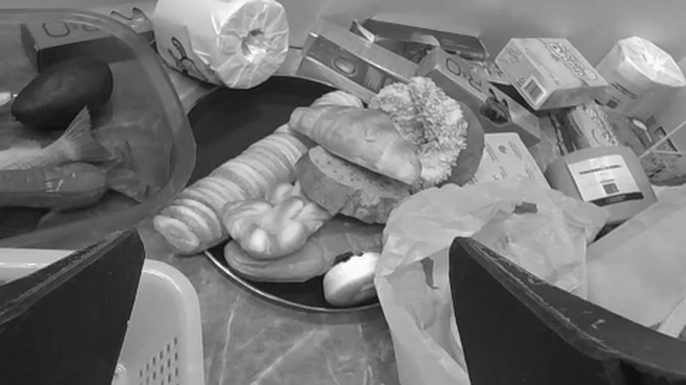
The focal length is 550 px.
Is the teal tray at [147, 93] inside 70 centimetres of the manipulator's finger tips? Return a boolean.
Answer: True
